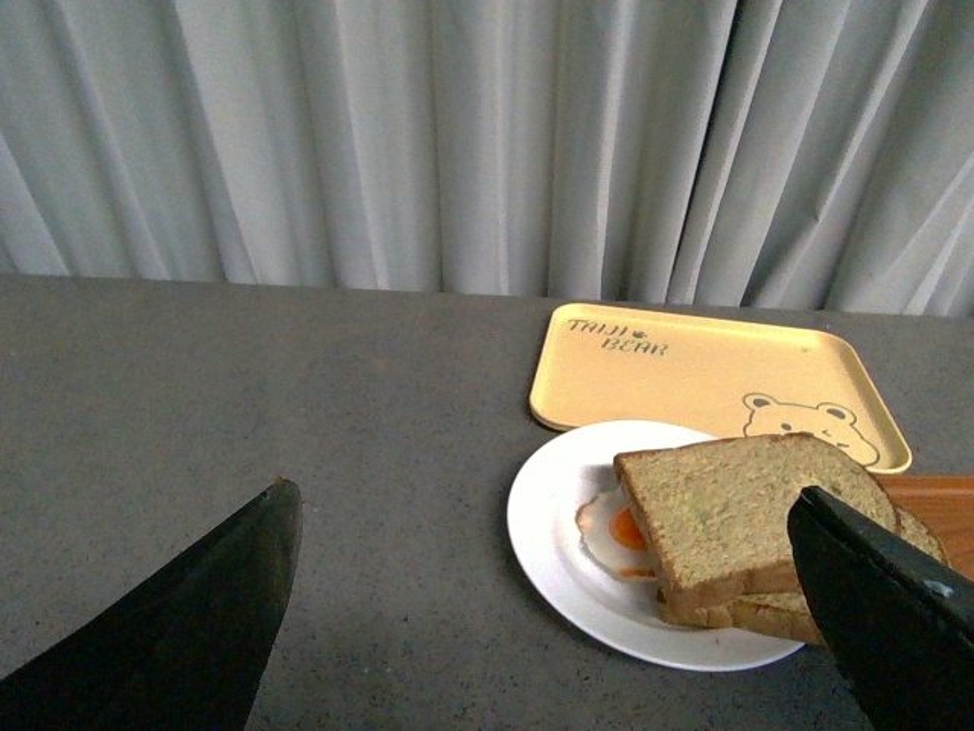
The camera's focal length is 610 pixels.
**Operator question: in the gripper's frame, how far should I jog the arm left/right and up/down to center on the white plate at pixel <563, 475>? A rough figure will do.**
0.05 meters right, then 0.21 meters down

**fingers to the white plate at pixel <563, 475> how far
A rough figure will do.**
roughly 0.34 meters

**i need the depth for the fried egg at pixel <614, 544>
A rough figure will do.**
roughly 0.39 meters

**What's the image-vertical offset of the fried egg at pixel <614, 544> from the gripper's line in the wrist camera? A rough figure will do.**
0.22 meters down

